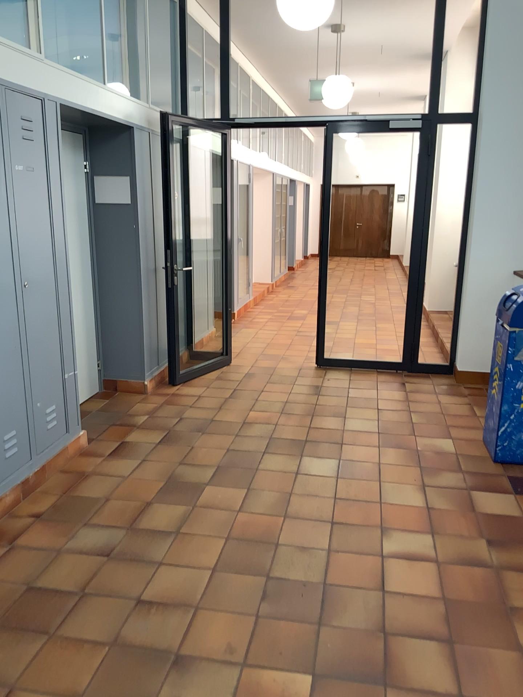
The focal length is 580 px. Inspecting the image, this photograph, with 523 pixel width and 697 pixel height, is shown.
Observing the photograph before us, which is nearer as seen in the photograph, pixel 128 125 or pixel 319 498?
pixel 319 498

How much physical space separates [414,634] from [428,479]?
134 centimetres

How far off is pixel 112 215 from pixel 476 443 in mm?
3274

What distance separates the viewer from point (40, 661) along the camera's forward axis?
2.06 metres

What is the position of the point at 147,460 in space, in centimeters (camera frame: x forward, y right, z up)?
(370, -72, -76)

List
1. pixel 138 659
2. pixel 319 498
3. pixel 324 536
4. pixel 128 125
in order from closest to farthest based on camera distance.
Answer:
pixel 138 659, pixel 324 536, pixel 319 498, pixel 128 125

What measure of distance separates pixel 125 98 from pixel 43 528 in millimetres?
3045

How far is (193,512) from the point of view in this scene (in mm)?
3076

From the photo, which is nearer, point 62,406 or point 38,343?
point 38,343

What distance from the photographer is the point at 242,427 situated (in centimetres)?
426

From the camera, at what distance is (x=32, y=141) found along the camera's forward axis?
3.10 metres

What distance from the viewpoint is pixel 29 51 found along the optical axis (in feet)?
10.1

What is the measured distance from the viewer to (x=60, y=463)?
3578 mm

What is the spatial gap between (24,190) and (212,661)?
2424 millimetres

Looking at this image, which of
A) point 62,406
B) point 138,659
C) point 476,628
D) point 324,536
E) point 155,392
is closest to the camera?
point 138,659

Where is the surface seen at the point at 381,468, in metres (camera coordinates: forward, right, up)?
(3.60, 0.75, -0.79)

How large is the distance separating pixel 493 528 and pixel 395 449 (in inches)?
39.5

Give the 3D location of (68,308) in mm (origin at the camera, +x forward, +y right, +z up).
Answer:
(3596, -1192, 206)

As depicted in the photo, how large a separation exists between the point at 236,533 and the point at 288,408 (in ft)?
6.03

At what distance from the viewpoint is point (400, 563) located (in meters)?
2.64

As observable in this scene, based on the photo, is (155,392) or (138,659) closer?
(138,659)

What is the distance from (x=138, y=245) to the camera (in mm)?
4816

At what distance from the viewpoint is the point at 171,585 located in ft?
8.16
